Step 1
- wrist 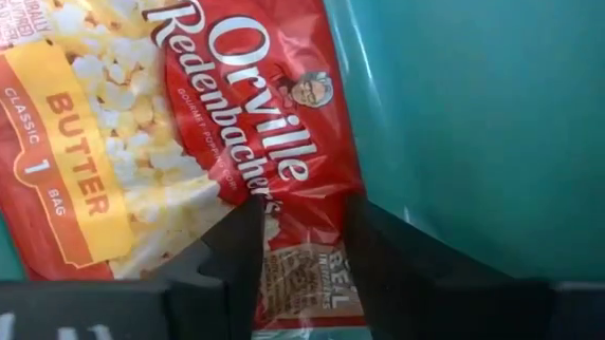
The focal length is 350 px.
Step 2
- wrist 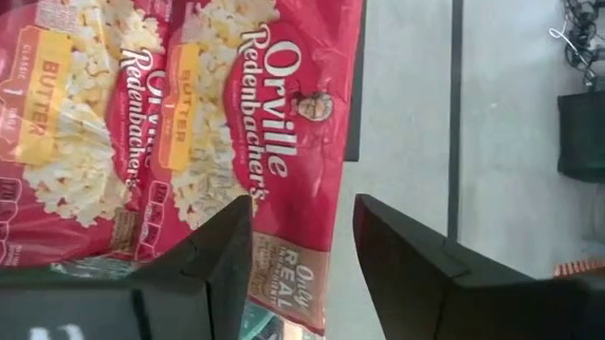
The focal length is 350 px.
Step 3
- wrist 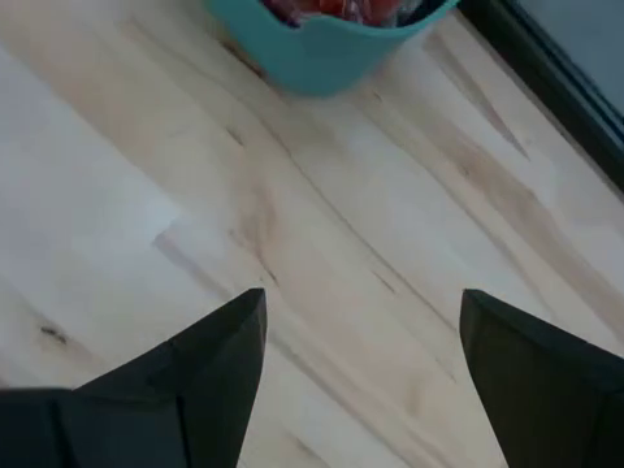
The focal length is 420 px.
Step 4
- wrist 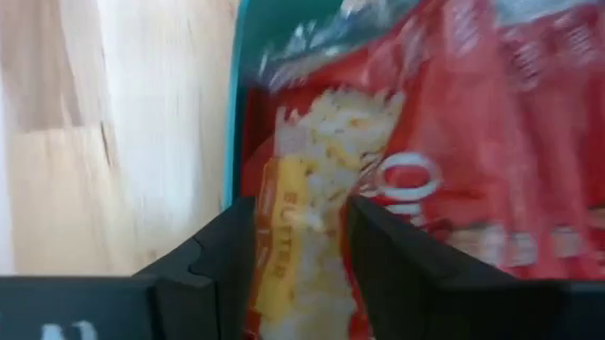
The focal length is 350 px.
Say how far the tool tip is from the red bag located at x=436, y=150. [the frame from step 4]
about 4.4 cm
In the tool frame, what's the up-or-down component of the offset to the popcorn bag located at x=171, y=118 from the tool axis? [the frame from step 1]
up by 3.0 cm
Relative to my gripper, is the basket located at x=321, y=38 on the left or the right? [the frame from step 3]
left
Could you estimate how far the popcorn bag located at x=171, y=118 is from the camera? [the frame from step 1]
about 9.8 cm
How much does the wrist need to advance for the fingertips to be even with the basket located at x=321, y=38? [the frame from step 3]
about 9.9 cm
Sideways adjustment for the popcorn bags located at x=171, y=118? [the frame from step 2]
left by 5.8 cm
